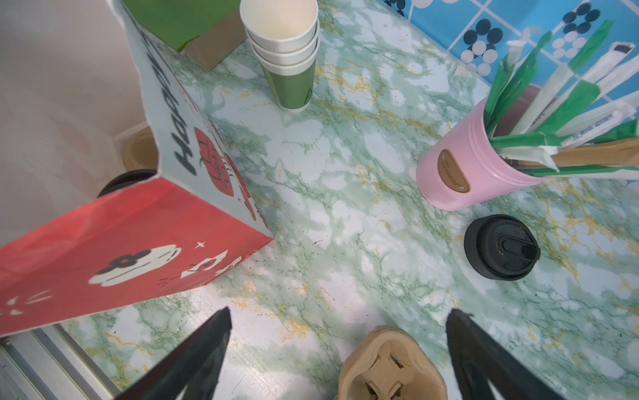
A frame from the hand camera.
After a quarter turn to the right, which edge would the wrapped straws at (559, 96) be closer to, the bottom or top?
Bottom.
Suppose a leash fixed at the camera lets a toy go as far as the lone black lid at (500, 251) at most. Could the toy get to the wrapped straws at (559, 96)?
Yes.
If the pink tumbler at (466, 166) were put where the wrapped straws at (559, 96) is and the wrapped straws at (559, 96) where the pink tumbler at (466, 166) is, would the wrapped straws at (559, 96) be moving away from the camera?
Yes.
